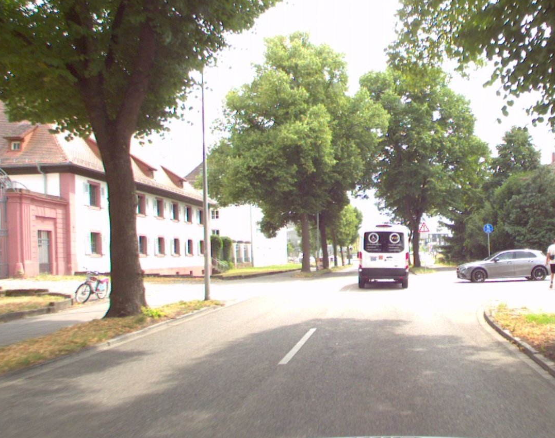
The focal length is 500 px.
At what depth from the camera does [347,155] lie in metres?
34.6

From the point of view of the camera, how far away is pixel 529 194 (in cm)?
3081

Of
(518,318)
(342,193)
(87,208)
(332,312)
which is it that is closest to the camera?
(518,318)

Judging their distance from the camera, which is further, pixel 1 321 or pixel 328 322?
pixel 1 321

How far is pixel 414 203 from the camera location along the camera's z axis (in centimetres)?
4278

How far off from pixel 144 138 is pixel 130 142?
1007 millimetres

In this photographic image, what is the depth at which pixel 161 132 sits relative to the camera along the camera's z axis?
42.2 ft

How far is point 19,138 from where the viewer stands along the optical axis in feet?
108

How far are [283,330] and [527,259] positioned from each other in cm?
1572

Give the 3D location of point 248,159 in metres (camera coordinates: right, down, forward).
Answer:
(-1.40, -3.39, 30.66)

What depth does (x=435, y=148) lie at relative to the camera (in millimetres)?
38435

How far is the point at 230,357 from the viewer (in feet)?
24.7

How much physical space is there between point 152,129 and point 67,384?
23.4ft

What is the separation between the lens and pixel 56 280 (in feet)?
90.3

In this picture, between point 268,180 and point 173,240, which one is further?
point 173,240

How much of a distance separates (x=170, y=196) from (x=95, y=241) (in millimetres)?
10809

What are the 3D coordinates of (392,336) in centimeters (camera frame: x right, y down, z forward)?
(207, 205, 853)

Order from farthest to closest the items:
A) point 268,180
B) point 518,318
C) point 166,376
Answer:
point 268,180, point 518,318, point 166,376

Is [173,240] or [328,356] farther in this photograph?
[173,240]

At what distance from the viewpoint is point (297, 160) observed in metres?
35.6

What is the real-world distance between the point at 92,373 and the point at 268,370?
7.89ft

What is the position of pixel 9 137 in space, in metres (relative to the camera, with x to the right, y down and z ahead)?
(-14.98, -4.55, 33.05)

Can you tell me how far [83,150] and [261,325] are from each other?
28900 mm
